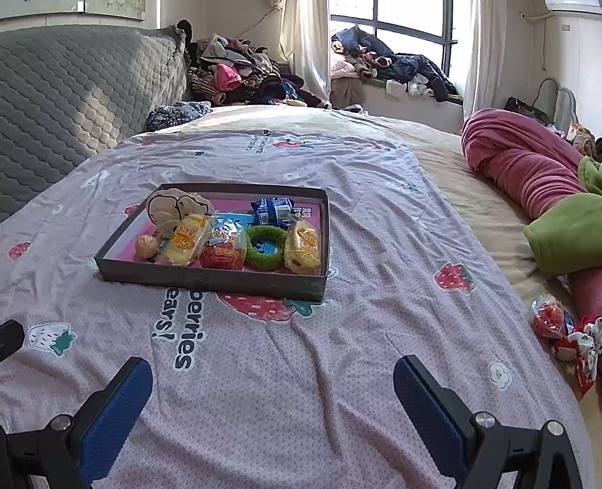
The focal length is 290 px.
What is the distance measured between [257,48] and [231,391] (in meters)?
2.693

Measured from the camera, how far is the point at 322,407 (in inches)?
8.14

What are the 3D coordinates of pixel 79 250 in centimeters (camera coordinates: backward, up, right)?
(-36.7, -0.1, -35.1)

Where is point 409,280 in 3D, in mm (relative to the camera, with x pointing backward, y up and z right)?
(-350, -43, 138)

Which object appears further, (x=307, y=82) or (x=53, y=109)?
(x=307, y=82)

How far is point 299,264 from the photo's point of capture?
0.328 meters

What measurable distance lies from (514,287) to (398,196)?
0.289 meters

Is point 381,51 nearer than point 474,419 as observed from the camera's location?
No

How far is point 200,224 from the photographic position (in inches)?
14.42

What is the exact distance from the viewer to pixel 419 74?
2346 mm

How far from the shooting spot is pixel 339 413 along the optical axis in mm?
202

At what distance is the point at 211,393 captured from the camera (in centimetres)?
20.9

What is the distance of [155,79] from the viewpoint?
116.7 cm

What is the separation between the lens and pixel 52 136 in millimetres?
615

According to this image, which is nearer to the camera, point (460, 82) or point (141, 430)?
point (141, 430)

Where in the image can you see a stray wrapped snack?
(549,318)

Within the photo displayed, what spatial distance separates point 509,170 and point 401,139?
1.660 ft

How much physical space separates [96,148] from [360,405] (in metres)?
1.120
